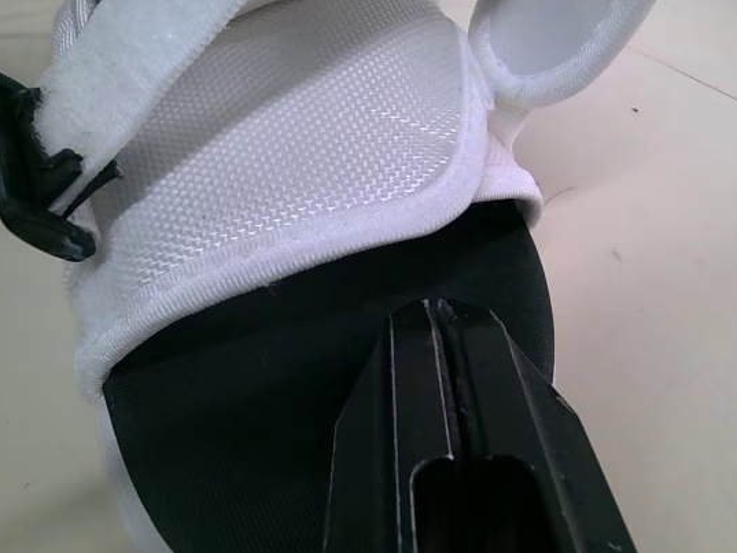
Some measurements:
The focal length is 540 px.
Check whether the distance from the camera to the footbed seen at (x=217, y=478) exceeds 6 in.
nope
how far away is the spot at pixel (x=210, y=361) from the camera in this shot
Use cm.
10.1 cm
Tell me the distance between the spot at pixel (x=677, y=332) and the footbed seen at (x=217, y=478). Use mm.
107 mm
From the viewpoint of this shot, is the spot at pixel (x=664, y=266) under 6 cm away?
nope
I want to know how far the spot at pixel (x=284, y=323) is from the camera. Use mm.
103 mm
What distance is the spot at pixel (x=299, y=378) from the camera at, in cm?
9.7 cm
